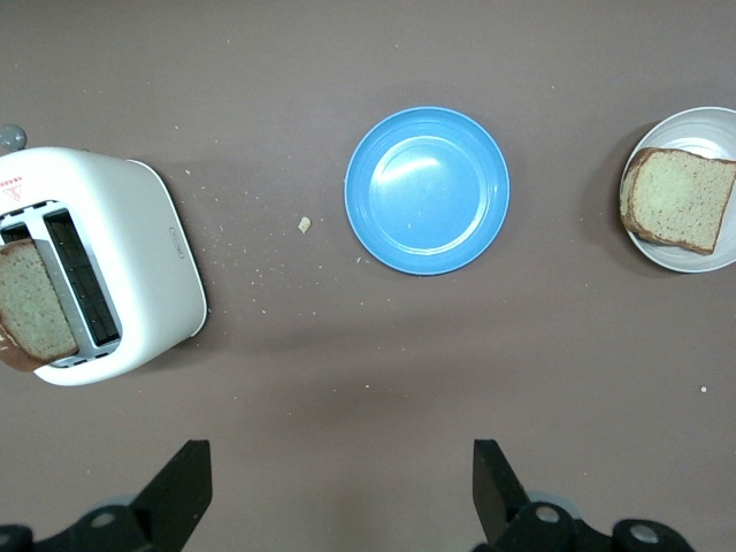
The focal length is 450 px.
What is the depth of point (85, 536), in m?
0.098
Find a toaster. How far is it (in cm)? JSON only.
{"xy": [98, 213], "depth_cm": 40.2}
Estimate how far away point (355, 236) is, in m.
0.561
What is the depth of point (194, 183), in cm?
55.0
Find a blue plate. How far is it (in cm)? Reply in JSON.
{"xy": [428, 173], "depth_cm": 54.3}
